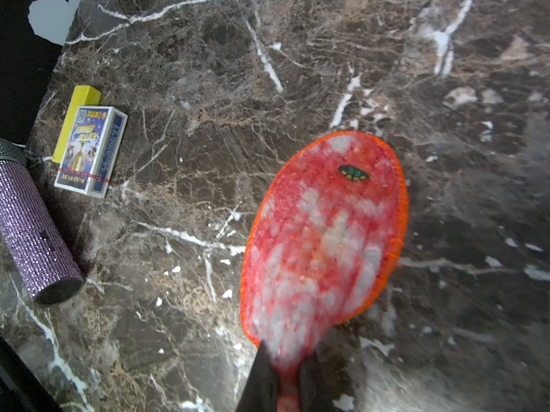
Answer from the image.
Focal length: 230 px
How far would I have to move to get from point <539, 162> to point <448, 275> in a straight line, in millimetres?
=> about 74 millimetres
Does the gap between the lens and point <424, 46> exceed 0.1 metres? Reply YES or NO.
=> YES
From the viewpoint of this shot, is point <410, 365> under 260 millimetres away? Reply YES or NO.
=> YES
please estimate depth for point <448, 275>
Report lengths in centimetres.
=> about 12.7 centimetres
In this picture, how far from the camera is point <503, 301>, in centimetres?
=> about 11.6 centimetres
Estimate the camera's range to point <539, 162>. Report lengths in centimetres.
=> about 12.0 centimetres
